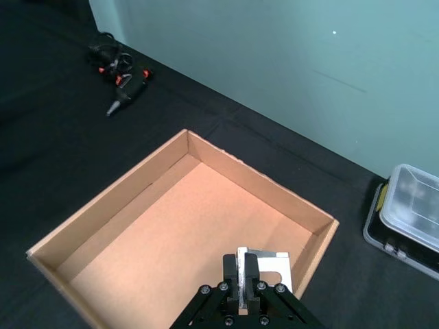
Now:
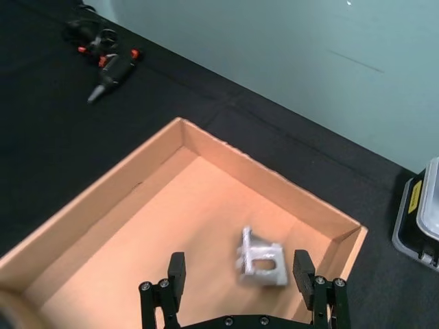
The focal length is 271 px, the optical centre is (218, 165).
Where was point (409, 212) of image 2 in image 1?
[377, 210]
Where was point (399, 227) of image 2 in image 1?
[369, 224]
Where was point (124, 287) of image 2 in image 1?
[139, 267]
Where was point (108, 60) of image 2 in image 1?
[124, 79]
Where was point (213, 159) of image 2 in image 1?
[213, 164]
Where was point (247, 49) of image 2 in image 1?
[245, 69]
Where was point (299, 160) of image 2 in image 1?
[287, 167]
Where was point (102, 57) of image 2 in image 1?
[118, 77]
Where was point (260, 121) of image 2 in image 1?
[255, 133]
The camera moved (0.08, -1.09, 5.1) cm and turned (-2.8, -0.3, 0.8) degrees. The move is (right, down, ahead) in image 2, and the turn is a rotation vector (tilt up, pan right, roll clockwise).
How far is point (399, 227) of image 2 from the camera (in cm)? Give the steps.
In image 1: (369, 224)
Lens distortion: small
Without the rotation = (369, 224) rotated by (2.8, 0.3, -0.8) degrees = (370, 208)
Shift in x = 370 - 399 = -29 px
Pixels from centre = 370 - 218 = 152 px
Depth = (focal length * move right - pixels from centre * move ahead) / shift = (271 * 0.08 - 152 * 5.1) / (-29) = (21.68 - 775.2) / (-29) = -753.52 / (-29) = 26.0 cm
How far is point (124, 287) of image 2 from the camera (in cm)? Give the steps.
In image 1: (139, 267)
Lens distortion: small
Without the rotation = (139, 267) rotated by (2.8, 0.3, -0.8) degrees = (143, 253)
Shift in y = 253 - 287 = -34 px
Pixels from centre = 253 - 165 = 88 px
Depth = (focal length * move down - pixels from centre * move ahead) / shift = (271 * (-1.09) - 88 * 5.1) / (-34) = (-295.39 - 448.8) / (-34) = -744.19 / (-34) = 21.9 cm
